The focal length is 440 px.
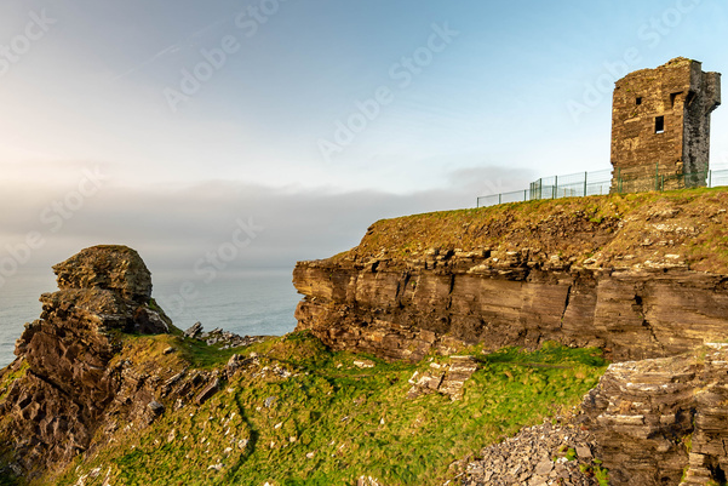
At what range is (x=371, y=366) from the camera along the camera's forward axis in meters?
24.2

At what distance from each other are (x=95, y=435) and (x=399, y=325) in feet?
61.1

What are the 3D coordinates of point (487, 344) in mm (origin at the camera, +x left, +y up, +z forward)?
(-5775, -5149, 22057)

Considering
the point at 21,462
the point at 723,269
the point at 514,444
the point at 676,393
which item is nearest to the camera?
the point at 676,393

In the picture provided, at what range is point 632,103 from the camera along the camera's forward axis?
113ft

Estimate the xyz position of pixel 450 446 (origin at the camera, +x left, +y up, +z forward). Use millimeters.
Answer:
(-2923, -7341, 15540)

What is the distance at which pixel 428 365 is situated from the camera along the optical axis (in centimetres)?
2151

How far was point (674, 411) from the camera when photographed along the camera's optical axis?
1142cm

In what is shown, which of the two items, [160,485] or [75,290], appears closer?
[160,485]

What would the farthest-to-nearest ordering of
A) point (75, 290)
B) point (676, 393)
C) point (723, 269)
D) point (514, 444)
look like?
point (75, 290)
point (723, 269)
point (514, 444)
point (676, 393)

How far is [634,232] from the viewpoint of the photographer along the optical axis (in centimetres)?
2007

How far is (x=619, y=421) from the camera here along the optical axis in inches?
457

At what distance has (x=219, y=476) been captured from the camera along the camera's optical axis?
56.0 feet

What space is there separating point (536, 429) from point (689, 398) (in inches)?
193

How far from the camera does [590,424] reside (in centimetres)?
1223

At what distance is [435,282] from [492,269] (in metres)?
3.05

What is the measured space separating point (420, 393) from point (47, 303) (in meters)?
23.5

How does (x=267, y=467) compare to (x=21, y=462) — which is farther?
(x=21, y=462)

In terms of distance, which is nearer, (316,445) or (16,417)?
(316,445)

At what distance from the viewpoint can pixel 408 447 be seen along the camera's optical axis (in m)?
16.0

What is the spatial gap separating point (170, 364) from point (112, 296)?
22.7ft

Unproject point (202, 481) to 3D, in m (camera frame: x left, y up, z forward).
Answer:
(6.96, -10.31, 17.14)

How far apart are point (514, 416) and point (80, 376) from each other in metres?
24.5
